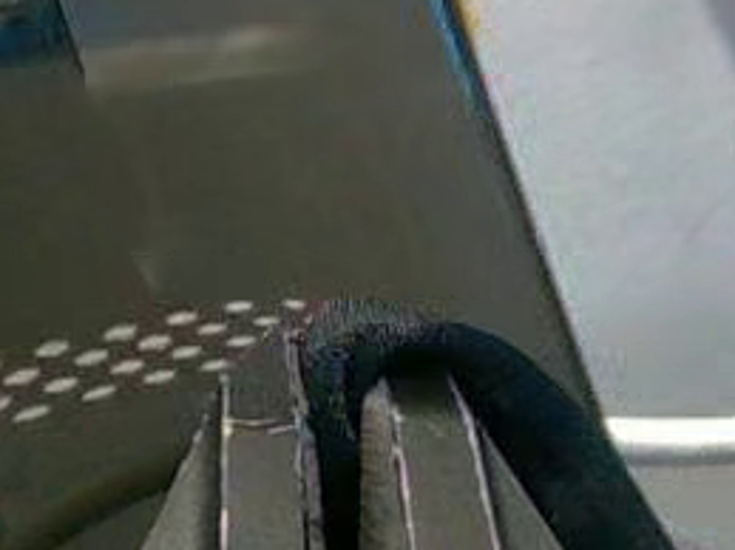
distance from camera to the surface at <466, 262> ... 41.4cm
sensor-to-surface at <512, 287> distance ... 41.8cm
true distance the surface at <378, 9> to the surface at <61, 262> ... 14.2cm
distance from the surface at <512, 287> to the surface at <469, 296> ... 1.6cm
true distance the surface at <15, 182> to the surface at <466, 262> ... 16.0cm
